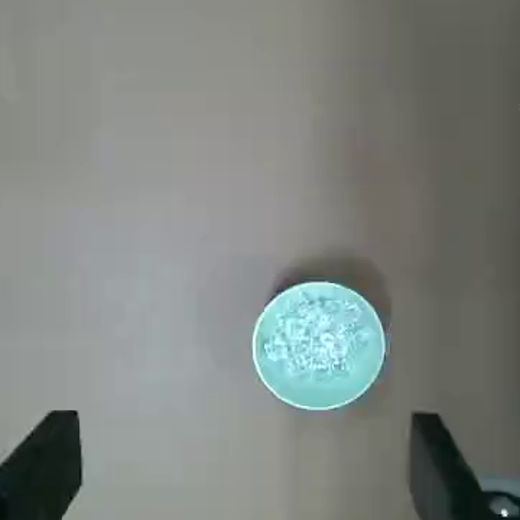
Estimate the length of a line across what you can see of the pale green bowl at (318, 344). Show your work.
Real size ≈ 13.6 cm
Edges: (319, 282), (319, 409)
Apparent size = 409 − 282 = 127 px
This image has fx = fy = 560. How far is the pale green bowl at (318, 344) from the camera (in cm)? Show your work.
Distance from the camera = focal length × real size ÷ apparent size = 560 × 13.6 ÷ 127 = 60.0 cm
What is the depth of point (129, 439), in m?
0.633
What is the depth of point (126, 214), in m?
0.607
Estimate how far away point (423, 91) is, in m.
0.594
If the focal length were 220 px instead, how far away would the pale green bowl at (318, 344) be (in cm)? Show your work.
Distance from the camera = focal length × real size ÷ apparent size = 220 × 13.6 ÷ 127 = 23.6 cm
